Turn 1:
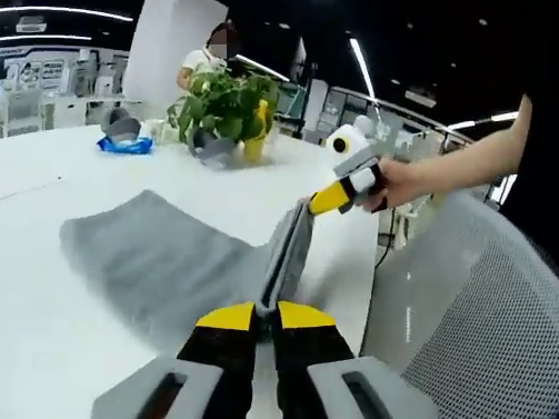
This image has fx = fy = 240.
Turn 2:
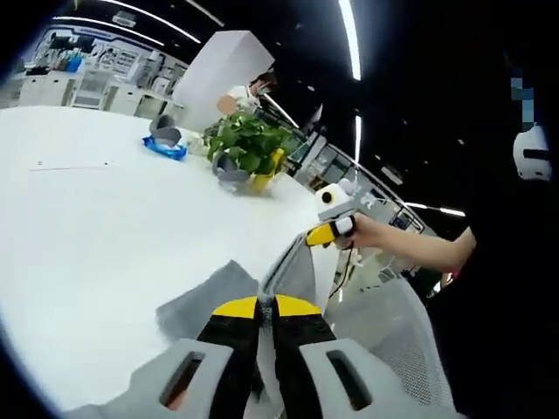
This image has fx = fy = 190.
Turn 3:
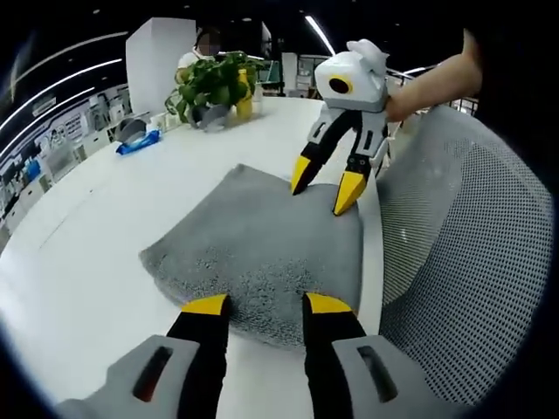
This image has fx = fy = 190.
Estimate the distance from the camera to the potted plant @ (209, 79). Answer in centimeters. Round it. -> 49
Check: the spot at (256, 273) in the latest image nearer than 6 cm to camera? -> Nope
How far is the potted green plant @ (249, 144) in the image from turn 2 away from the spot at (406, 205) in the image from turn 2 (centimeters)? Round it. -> 603
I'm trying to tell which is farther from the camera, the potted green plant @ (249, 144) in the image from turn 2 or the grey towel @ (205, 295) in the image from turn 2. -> potted green plant
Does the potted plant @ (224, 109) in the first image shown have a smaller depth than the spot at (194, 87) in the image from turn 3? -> Nope
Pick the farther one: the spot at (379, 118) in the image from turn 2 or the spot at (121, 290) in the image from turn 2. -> spot at (379, 118) in the image from turn 2
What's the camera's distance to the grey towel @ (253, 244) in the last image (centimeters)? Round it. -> 16
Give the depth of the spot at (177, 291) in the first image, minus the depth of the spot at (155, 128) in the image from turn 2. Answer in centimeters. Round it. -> -29
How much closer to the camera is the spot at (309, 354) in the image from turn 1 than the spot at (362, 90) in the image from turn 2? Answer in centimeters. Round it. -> 244
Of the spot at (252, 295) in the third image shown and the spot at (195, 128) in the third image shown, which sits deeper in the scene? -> spot at (195, 128) in the third image shown
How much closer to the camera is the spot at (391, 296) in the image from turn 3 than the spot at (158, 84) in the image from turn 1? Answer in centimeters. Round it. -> 241
